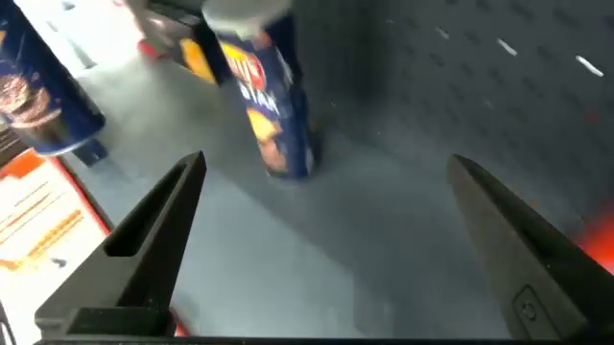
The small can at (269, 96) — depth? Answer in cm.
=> 28.8
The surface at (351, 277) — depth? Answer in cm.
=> 31.6
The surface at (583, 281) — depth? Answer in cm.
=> 6.9
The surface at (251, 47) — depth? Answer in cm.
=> 25.0
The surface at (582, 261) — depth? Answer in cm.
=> 7.4
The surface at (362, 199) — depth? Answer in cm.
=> 36.3
